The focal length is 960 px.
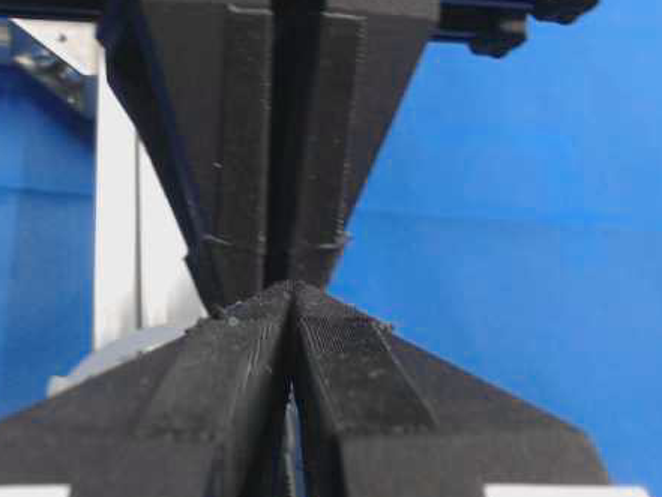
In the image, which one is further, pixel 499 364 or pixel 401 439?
pixel 499 364

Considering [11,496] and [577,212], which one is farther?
[577,212]

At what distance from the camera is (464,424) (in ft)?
0.24

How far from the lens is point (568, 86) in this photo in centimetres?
40.0

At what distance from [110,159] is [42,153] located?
0.102 ft

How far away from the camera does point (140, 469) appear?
0.07 m

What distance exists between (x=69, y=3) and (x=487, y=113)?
212mm

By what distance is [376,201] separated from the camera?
1.087ft

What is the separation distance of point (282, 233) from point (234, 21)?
0.05 meters

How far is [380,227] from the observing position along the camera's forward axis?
324 mm

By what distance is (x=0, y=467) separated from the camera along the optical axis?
0.219 feet

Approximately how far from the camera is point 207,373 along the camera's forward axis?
0.302 feet

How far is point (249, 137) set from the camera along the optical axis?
0.18m

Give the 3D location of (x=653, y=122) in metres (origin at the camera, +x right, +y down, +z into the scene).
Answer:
(0.131, -0.051, 0.397)

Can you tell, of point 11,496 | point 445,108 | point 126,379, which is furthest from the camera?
point 445,108

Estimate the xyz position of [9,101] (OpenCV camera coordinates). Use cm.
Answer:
(-10.7, -4.9, 31.5)

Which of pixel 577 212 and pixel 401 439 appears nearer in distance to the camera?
pixel 401 439

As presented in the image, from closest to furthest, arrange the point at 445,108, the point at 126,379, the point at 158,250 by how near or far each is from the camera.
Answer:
the point at 126,379 < the point at 158,250 < the point at 445,108

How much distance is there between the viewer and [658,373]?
0.31 meters

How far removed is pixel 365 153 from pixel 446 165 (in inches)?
6.18

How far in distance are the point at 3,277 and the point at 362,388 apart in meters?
0.21

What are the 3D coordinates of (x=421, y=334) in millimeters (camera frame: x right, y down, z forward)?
(28, 27, 298)

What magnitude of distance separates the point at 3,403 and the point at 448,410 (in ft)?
0.64
